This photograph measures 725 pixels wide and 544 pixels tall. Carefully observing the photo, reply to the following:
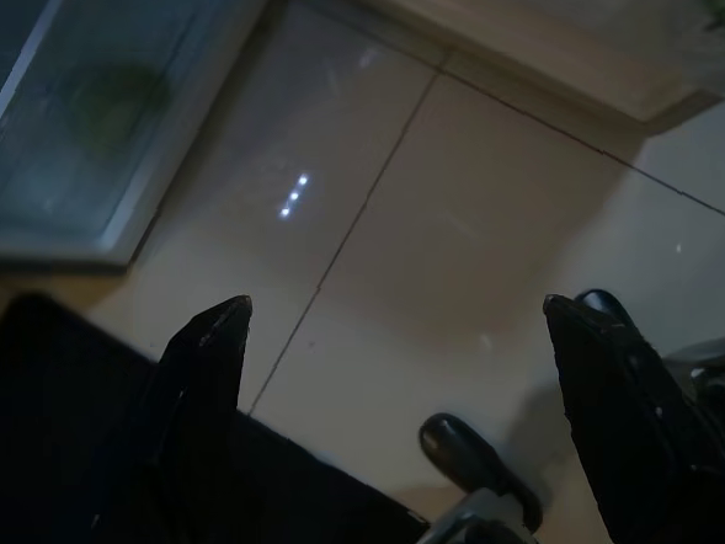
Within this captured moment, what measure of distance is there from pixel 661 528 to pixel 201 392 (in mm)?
71

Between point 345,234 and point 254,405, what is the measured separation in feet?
0.88

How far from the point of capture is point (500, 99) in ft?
2.14

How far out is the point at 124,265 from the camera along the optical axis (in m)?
0.67

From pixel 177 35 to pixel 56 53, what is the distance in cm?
15.4

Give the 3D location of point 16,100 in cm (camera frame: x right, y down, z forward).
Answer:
(-27.2, -13.5, 39.6)

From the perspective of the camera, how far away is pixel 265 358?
70.3cm

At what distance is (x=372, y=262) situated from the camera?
69.0cm

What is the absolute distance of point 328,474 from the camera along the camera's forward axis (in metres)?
0.67

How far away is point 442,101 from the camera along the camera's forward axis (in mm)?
665

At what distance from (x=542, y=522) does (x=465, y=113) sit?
0.54m

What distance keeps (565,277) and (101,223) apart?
1.901 feet

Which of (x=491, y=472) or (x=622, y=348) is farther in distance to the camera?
(x=491, y=472)

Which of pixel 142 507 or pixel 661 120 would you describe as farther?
pixel 661 120

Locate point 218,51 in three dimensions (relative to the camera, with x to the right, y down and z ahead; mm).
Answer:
(-173, -266, 600)

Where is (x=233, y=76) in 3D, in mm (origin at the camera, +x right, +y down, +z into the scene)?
(-180, -272, 697)

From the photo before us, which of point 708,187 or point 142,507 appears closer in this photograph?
point 142,507

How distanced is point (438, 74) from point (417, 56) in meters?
0.04

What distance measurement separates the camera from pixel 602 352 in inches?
3.29

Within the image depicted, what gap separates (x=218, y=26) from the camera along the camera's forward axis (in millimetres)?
581

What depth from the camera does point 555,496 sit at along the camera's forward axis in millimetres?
637
